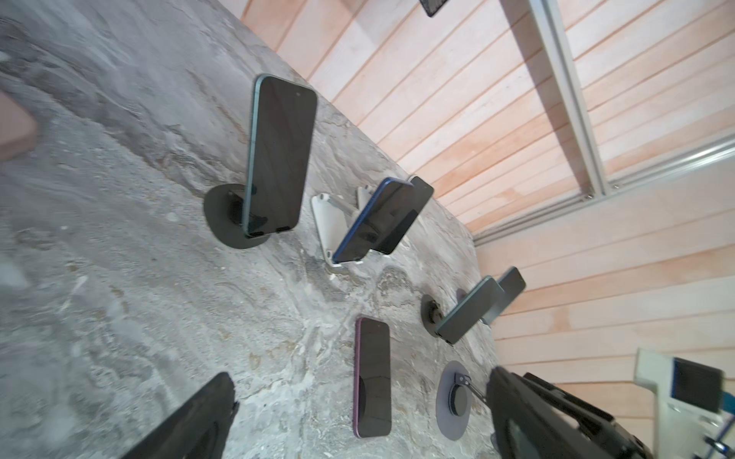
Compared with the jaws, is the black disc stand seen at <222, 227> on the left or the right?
Going by the photo, left.
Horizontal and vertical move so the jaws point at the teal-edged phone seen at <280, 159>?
Slide 3.1 inches left and 1.4 inches up.
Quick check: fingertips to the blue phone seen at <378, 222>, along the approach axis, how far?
11.2 inches forward.
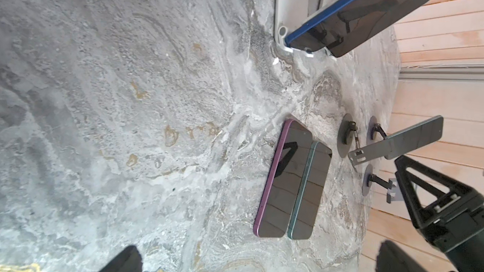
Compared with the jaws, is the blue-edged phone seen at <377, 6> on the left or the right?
Going by the photo, right.
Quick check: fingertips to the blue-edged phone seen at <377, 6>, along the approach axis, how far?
8.2 inches forward.
